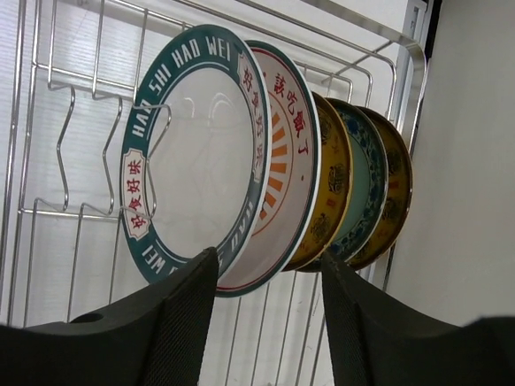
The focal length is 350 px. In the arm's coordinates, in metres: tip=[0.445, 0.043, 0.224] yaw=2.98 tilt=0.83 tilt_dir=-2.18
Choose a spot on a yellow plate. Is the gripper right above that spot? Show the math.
Yellow plate: pixel (333, 196)
Going straight down, the gripper lands at: (237, 236)
Offset right in the picture ≈ 0.088 m
Offset up in the picture ≈ 0.015 m
Picture right, in the arm's axes = (cos(yaw), sin(yaw)) = (cos(2.98), sin(2.98)) = (-0.987, 0.161)
Picture up, in the arm's axes = (-sin(yaw), cos(yaw)) = (-0.161, -0.987)
Move = offset right * picture right + offset up * picture up = 0.088 * (-0.987, 0.161) + 0.015 * (-0.161, -0.987) = (-0.089, -0.001) m
New position = tip + move = (0.445, 0.043) + (-0.089, -0.001) = (0.356, 0.042) m
Length of the move = sqrt((-0.089)^2 + (-0.001)^2) = 0.089 m
Lined up (within 0.02 m)? 0.089 >= 0.02, so no
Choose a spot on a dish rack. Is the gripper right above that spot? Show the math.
Dish rack: pixel (85, 52)
Going straight down, the gripper lands at: (237, 236)
Offset right in the picture ≈ -0.078 m
Offset up in the picture ≈ 0.128 m
Picture right, in the arm's axes = (cos(yaw), sin(yaw)) = (cos(2.98), sin(2.98)) = (-0.987, 0.161)
Picture up, in the arm's axes = (-sin(yaw), cos(yaw)) = (-0.161, -0.987)
Move = offset right * picture right + offset up * picture up = -0.078 * (-0.987, 0.161) + 0.128 * (-0.161, -0.987) = (0.056, -0.139) m
New position = tip + move = (0.445, 0.043) + (0.056, -0.139) = (0.501, -0.096) m
Length of the move = sqrt(0.056^2 + (-0.139)^2) = 0.150 m
Lined up (within 0.02 m)? 0.150 >= 0.02, so no
